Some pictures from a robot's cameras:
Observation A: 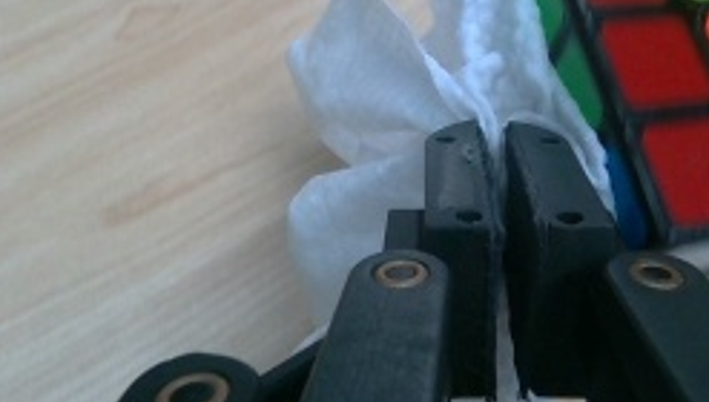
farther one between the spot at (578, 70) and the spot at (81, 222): the spot at (81, 222)
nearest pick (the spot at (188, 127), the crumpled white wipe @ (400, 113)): the crumpled white wipe @ (400, 113)
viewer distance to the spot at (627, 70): 8.5 cm
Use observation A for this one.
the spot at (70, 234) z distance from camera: 16.9 cm
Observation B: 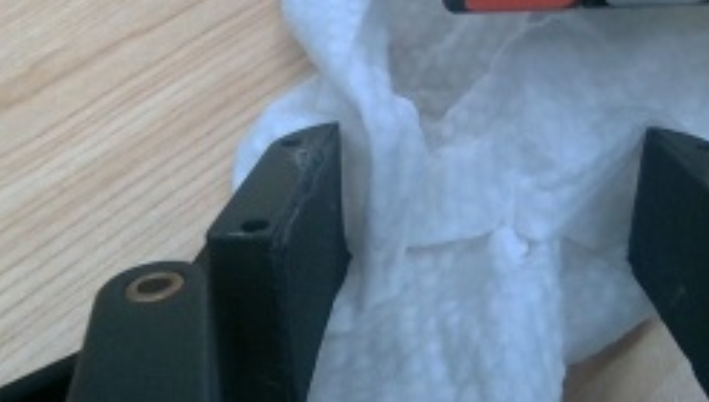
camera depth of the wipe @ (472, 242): 8.6 cm
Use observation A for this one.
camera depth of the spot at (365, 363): 5.4 cm
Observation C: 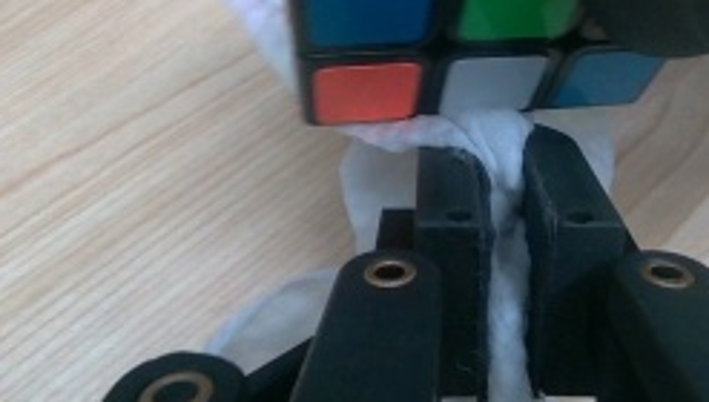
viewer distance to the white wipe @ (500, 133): 8.9 cm
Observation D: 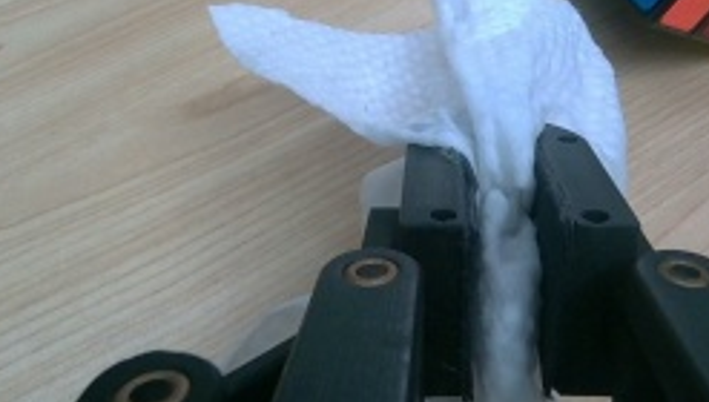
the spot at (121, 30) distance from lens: 18.9 cm
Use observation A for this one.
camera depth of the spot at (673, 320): 5.3 cm
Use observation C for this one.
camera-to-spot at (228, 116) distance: 15.6 cm
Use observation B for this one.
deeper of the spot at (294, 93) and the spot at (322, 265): the spot at (294, 93)
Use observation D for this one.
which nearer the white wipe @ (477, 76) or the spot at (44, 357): the white wipe @ (477, 76)
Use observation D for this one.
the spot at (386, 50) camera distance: 12.2 cm
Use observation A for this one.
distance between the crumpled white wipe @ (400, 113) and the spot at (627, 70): 3.7 cm
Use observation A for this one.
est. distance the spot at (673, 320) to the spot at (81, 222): 15.2 cm
